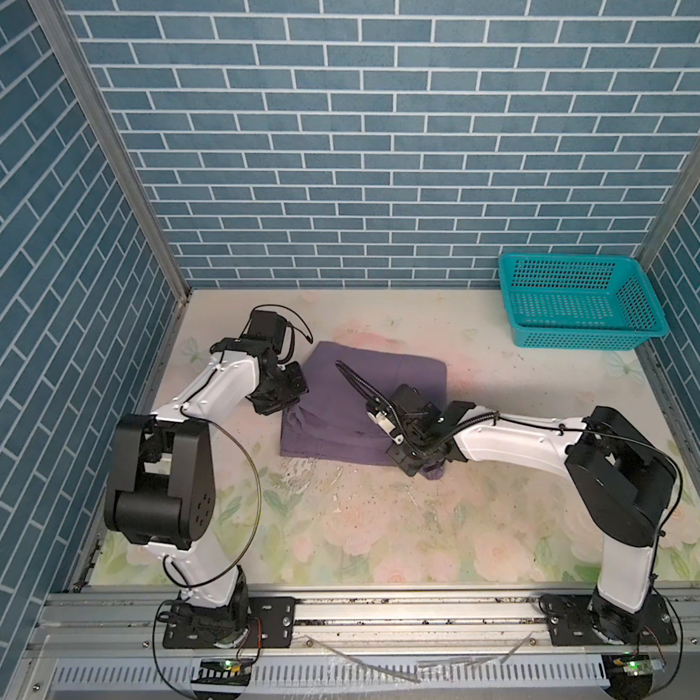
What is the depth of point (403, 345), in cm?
112.0
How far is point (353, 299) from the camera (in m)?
1.226
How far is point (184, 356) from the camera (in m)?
1.106
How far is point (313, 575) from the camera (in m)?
0.806
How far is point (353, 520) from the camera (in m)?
0.862
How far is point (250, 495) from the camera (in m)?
0.888
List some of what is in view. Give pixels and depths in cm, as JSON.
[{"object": "teal plastic basket", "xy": [575, 287], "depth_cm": 122.8}]
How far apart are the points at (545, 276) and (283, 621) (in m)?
0.955
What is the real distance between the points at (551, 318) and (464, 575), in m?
0.657
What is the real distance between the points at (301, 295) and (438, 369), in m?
0.416
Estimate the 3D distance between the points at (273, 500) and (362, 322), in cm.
47.0
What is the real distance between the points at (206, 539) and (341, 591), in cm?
32.1
